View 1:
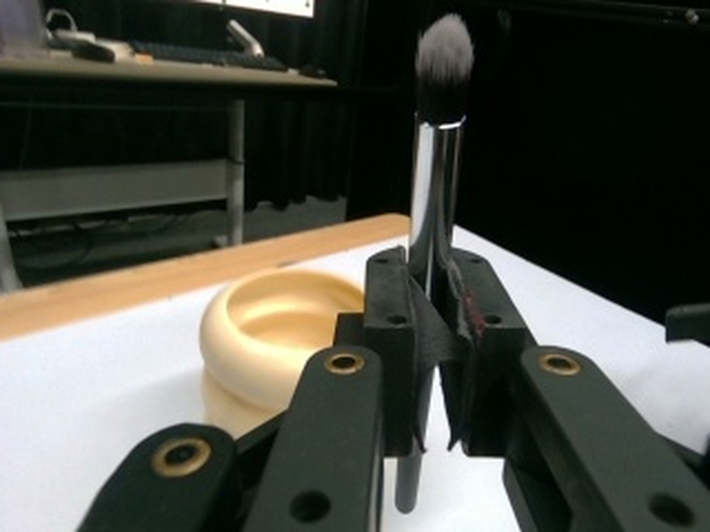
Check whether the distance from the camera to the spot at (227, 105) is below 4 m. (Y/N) Y.
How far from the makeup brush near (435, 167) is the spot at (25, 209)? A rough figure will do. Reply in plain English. Somewhere around 1.7 m.
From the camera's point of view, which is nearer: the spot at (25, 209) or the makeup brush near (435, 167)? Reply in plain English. The makeup brush near (435, 167) is closer.
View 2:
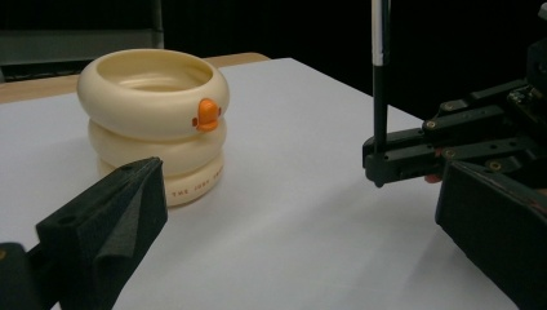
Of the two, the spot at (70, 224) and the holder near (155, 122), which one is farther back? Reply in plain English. The holder near (155, 122) lies farther out.
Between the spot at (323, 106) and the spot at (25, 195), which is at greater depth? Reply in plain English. The more distant is the spot at (323, 106).
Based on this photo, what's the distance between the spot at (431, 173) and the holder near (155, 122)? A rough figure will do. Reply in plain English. Looks like 0.2 m.
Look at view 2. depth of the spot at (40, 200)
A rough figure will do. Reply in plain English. I'd say 0.2 m.
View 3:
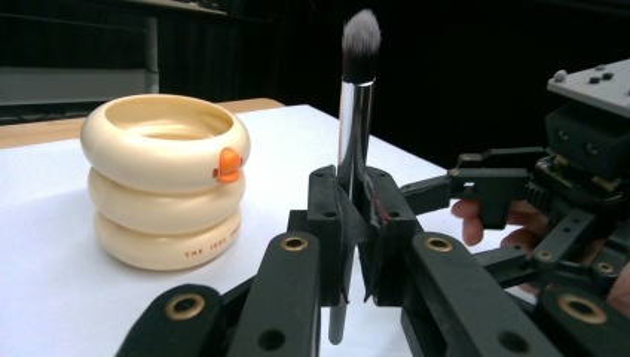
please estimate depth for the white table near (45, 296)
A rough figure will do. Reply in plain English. 0.2 m.
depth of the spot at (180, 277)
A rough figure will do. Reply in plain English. It's 0.2 m away.
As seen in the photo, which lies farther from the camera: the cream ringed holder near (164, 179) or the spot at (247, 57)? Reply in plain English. It's the spot at (247, 57).
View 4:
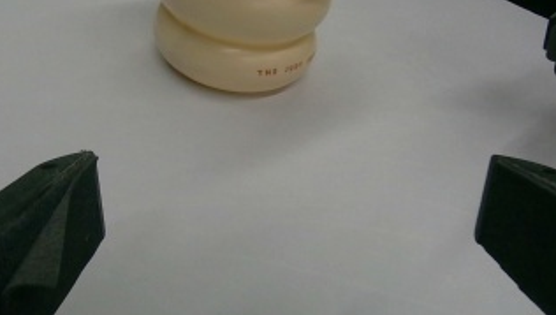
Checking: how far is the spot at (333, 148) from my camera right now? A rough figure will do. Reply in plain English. Its depth is about 0.2 m.
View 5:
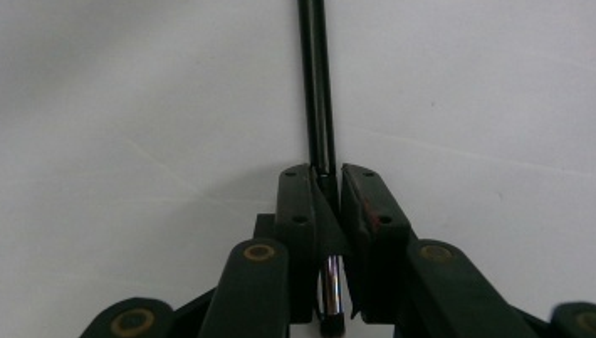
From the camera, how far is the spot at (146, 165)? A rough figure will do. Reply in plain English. It's about 0.1 m away.
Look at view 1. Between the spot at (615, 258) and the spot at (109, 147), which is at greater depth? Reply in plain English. Farther: the spot at (109, 147)
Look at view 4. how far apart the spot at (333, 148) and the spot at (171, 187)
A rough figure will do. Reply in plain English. approx 0.1 m
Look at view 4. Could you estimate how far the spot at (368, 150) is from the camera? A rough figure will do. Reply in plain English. Depth: 0.2 m.
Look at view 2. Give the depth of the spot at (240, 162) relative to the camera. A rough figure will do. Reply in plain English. It's roughly 0.3 m from the lens.
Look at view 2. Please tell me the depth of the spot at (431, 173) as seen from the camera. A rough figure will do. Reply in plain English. Around 0.2 m.
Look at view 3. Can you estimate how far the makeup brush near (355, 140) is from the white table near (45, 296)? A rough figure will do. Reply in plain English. About 0.2 m apart.
